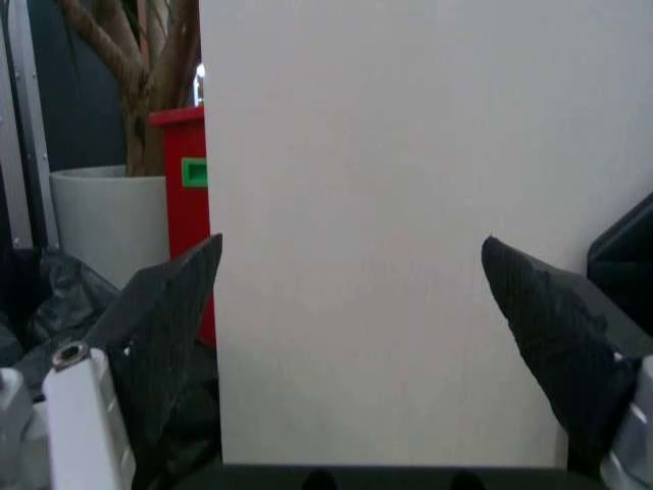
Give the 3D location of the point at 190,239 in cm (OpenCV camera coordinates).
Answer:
(-24.2, -1.1, 59.4)

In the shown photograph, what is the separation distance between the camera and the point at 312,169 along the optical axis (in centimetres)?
40.6

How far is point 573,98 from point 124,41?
85.4cm

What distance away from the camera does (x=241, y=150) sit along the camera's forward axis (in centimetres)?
42.0

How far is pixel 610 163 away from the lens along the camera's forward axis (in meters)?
0.349

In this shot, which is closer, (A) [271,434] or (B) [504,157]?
(B) [504,157]

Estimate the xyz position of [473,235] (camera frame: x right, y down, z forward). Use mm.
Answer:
(174, -11, 383)

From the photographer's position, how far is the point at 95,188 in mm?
633

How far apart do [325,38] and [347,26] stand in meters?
0.026

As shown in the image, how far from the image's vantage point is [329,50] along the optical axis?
0.384m

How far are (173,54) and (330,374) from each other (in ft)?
2.001

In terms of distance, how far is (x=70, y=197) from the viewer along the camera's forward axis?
64.2 cm

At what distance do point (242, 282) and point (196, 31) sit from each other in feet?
1.579

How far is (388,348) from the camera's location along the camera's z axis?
0.419 metres

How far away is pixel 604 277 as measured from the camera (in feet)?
1.115

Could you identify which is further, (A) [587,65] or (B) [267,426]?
(B) [267,426]

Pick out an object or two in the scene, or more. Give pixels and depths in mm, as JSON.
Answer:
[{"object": "white wall", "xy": [346, 204], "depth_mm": 405}]
